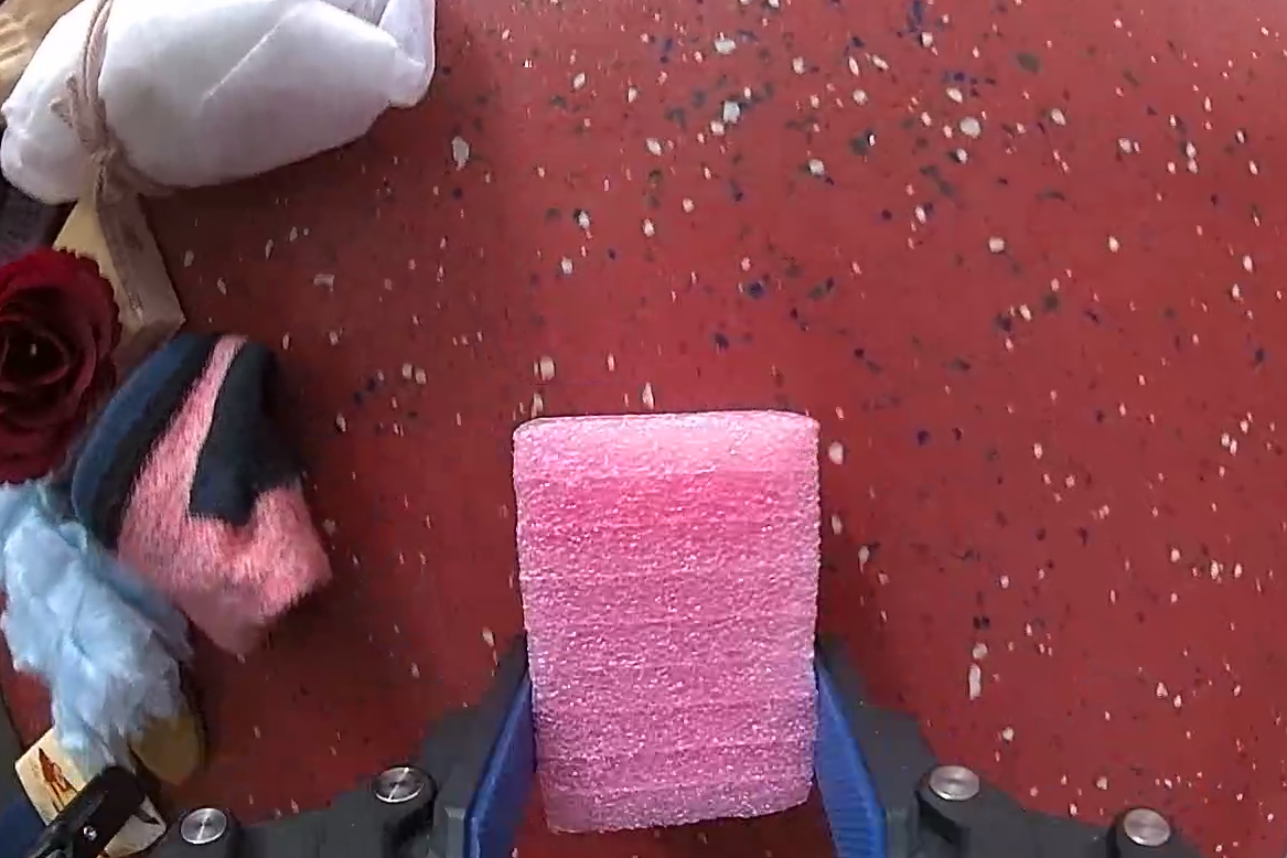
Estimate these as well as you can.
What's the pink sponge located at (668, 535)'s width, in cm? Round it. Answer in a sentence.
From the image, the width of the pink sponge located at (668, 535) is estimated at 4 cm.
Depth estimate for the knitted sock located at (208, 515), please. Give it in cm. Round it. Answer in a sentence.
From the lens, the knitted sock located at (208, 515) is about 10 cm away.
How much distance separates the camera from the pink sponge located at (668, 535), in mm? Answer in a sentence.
Looking through the camera, the pink sponge located at (668, 535) is about 99 mm away.
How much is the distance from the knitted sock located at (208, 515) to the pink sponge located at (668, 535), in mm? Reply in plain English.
Straight-line distance, the knitted sock located at (208, 515) to the pink sponge located at (668, 535): 85 mm.
